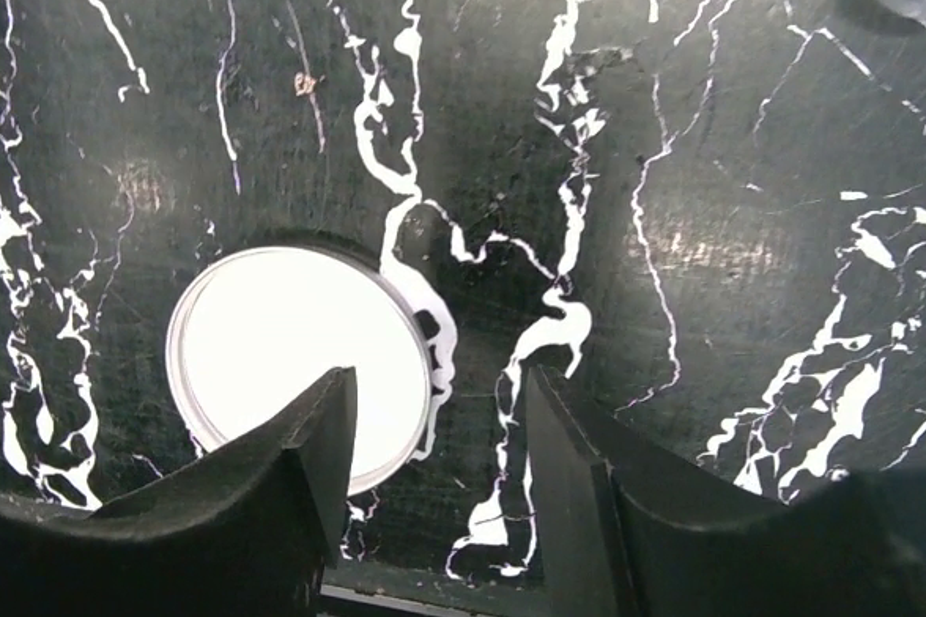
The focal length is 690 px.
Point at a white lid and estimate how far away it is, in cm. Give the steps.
Location: (284, 314)
Opposite edges: (172, 322), (429, 401)
Size in pixels = sqrt((429 - 172)**2 + (401 - 322)**2) = 269 px
Physical size ~ 8.5 cm
Depth = focal length * physical size / size in pixels = 690 * 8.5 / 269 = 21.8 cm
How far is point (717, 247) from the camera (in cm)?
18.9
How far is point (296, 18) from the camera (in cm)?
18.7
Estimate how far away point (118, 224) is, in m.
0.216
